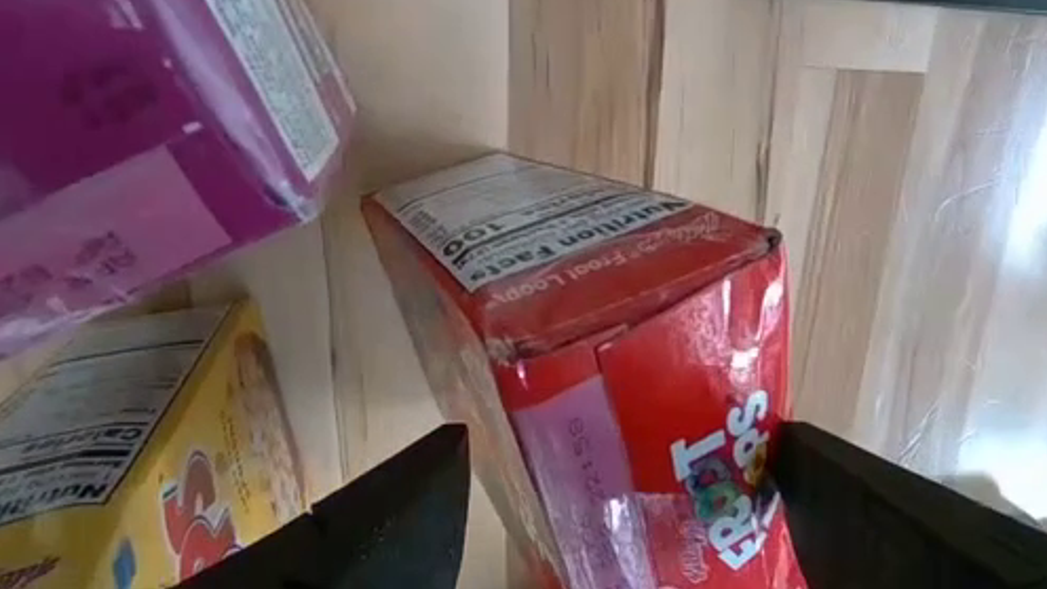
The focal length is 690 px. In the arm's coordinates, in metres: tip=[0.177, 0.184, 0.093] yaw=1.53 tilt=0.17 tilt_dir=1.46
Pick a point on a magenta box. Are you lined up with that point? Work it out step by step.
Magenta box: pixel (68, 98)
Where the gripper would land: (631, 448)
Error right in the image ≈ -0.061 m
Error up in the image ≈ 0.054 m
Image right, in the arm's axes = (cos(yaw), sin(yaw)) = (cos(1.53), sin(1.53)) = (0.041, 0.999)
Image up, in the arm's axes = (-sin(yaw), cos(yaw)) = (-0.999, 0.041)
Move = error right × image right + error up × image up = -0.061 × (0.041, 0.999) + 0.054 × (-0.999, 0.041) = (-0.056, -0.059) m
New position = tip + move = (0.177, 0.184) + (-0.056, -0.059) = (0.121, 0.125) m
Length of the move = √((-0.056)² + (-0.059)²) = 0.081 m
Lined up (within 0.02 m)? 0.081 ≥ 0.02, so no
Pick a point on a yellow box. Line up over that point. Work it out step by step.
Yellow box: pixel (89, 459)
Where the gripper would land: (631, 448)
Error right in the image ≈ -0.090 m
Error up in the image ≈ -0.006 m
Image right, in the arm's axes = (cos(yaw), sin(yaw)) = (cos(1.53), sin(1.53)) = (0.041, 0.999)
Image up, in the arm's axes = (-sin(yaw), cos(yaw)) = (-0.999, 0.041)
Move = error right × image right + error up × image up = -0.090 × (0.041, 0.999) + (-0.006) × (-0.999, 0.041) = (0.002, -0.090) m
New position = tip + move = (0.177, 0.184) + (0.002, -0.090) = (0.179, 0.094) m
Length of the move = √(0.002² + (-0.090)²) = 0.090 m
Lined up before the move (within 0.02 m)? 0.090 ≥ 0.02, so no
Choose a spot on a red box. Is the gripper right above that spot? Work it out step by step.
Red box: pixel (615, 353)
Where the gripper would land: (631, 448)
Error right in the image ≈ -0.007 m
Error up in the image ≈ 0.023 m
Image right, in the arm's axes = (cos(yaw), sin(yaw)) = (cos(1.53), sin(1.53)) = (0.041, 0.999)
Image up, in the arm's axes = (-sin(yaw), cos(yaw)) = (-0.999, 0.041)
Move = error right × image right + error up × image up = -0.007 × (0.041, 0.999) + 0.023 × (-0.999, 0.041) = (-0.023, -0.006) m
New position = tip + move = (0.177, 0.184) + (-0.023, -0.006) = (0.154, 0.178) m
Length of the move = √((-0.023)² + (-0.006)²) = 0.024 m
Lined up (within 0.02 m)? 0.024 ≥ 0.02, so no
